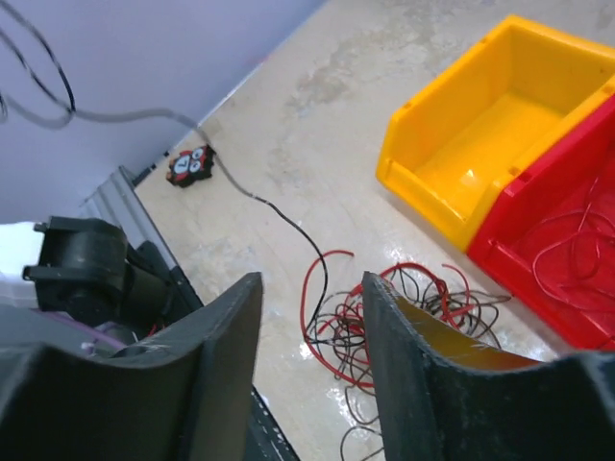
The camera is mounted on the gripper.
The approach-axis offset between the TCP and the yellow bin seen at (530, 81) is 258 mm.
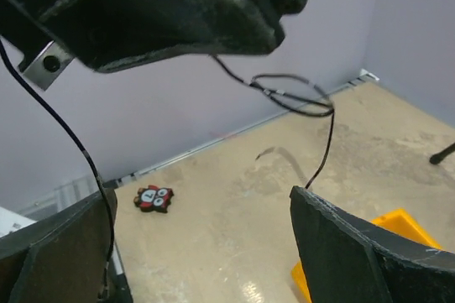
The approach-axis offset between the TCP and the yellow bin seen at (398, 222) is 141 mm.
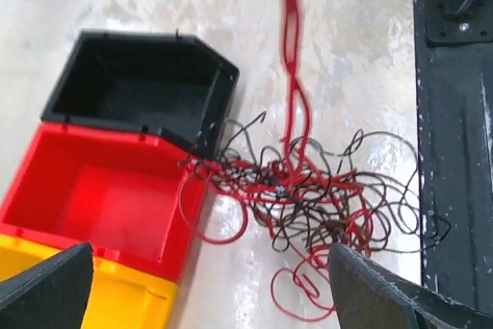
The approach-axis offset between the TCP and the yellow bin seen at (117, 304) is 105 mm.
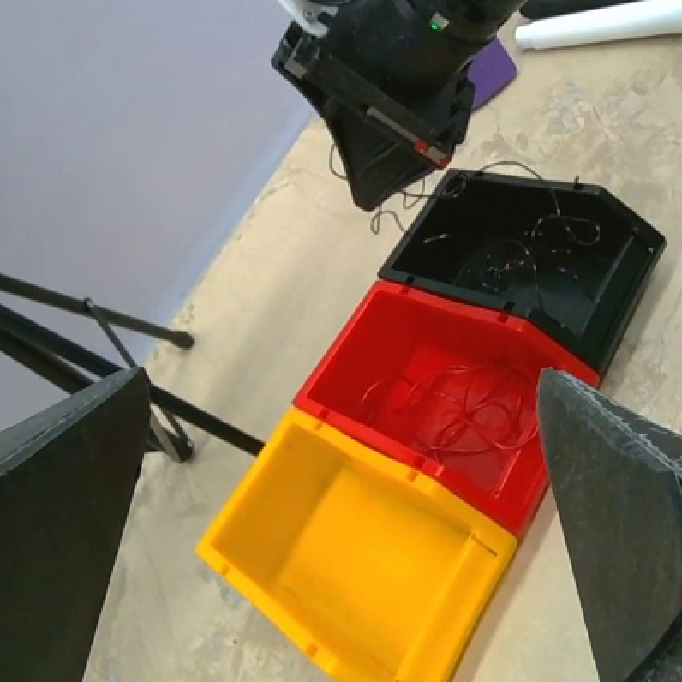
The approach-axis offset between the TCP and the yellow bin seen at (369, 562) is 84 mm.
